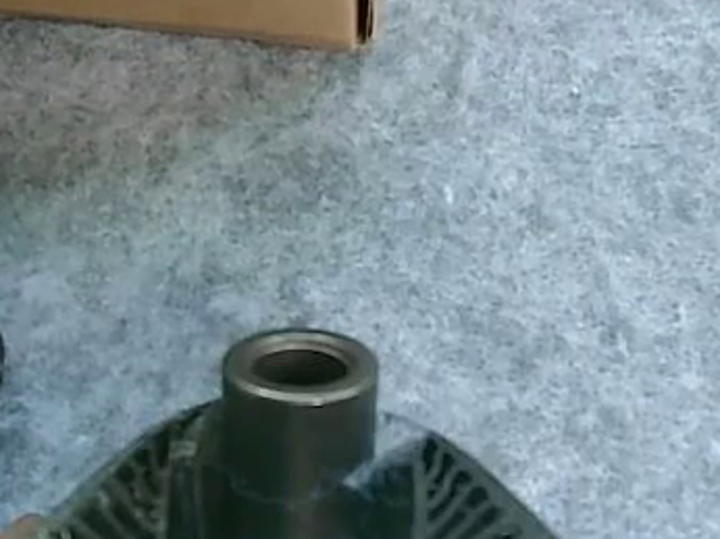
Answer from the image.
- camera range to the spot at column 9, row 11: 7.2 in.
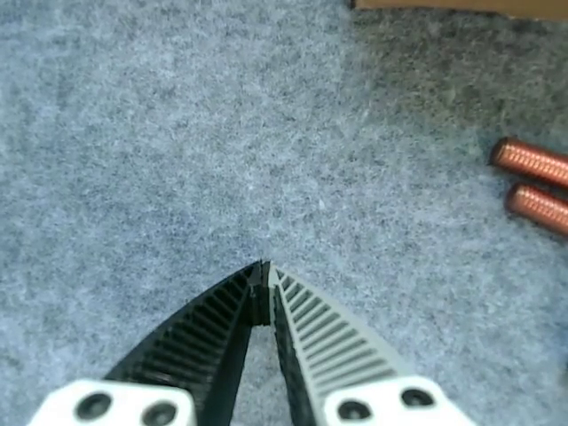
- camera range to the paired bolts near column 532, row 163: 4.7 in.
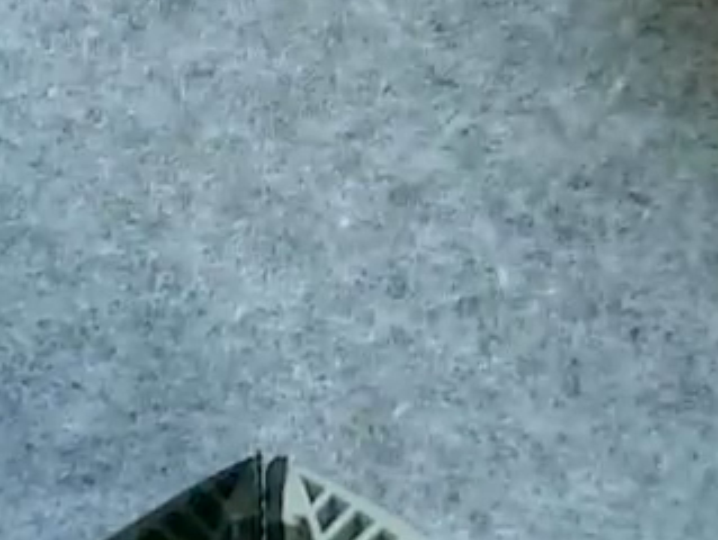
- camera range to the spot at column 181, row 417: 5.5 in.
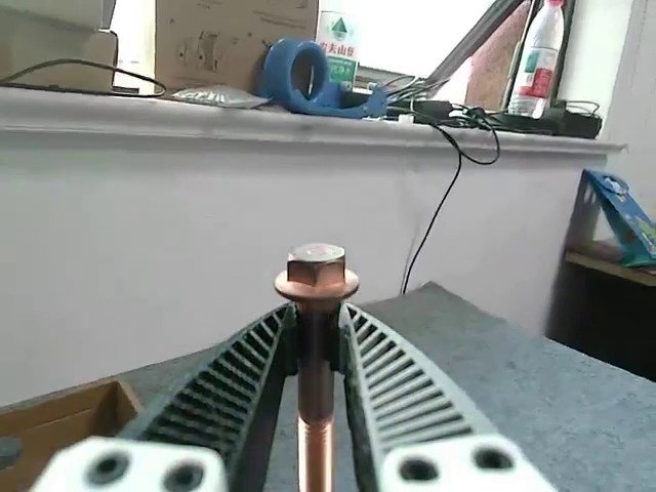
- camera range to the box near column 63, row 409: 12.8 in.
